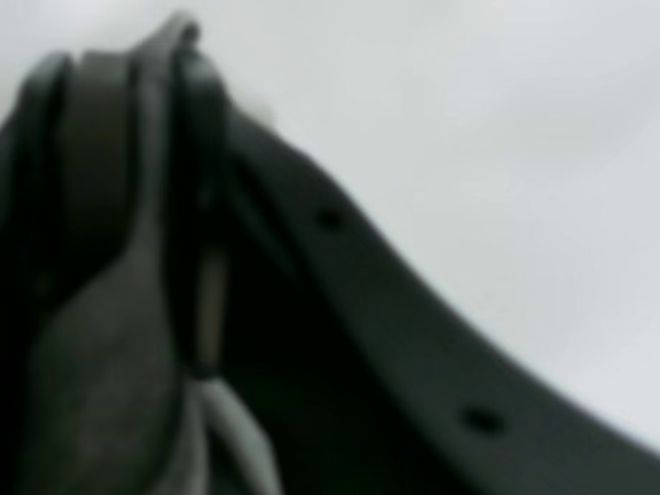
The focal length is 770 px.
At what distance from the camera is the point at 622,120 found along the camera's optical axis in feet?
0.801

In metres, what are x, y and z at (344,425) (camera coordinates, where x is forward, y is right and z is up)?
(0.074, 0.001, -0.016)

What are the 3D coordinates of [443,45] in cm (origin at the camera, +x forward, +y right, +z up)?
(22.2, 3.0, 5.6)

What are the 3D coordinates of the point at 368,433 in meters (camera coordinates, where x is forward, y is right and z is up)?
(0.069, 0.003, -0.015)

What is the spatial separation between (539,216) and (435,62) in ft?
0.170

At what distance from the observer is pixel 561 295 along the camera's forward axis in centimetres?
23.8

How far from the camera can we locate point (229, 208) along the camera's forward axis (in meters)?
0.092

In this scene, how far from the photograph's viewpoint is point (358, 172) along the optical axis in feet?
0.702

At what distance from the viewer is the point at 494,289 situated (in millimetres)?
230

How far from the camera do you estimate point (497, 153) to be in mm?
229

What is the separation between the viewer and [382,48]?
8.48 inches

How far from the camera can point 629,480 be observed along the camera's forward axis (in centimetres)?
6.0

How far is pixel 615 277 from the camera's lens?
24.4 centimetres

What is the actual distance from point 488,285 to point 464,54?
64 mm

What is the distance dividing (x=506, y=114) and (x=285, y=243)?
15.9 cm
